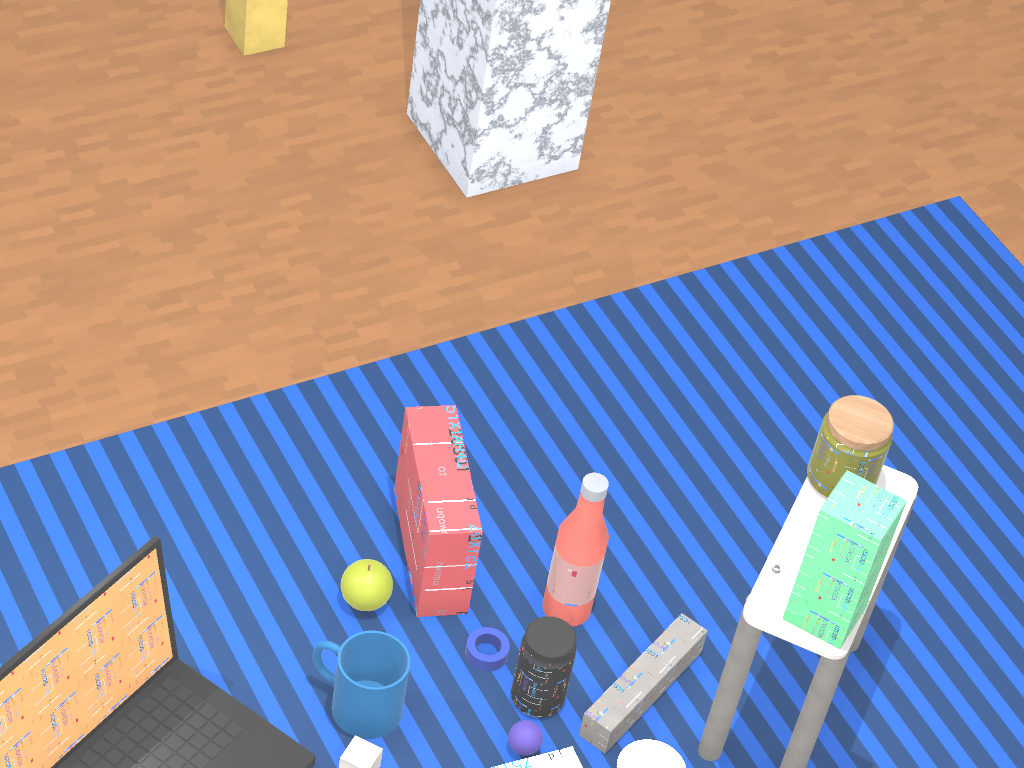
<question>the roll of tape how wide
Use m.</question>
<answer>Looks like 0.05m.</answer>
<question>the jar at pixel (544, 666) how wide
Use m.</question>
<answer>It measures about 0.06m.</answer>
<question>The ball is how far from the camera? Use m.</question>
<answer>2.62m.</answer>
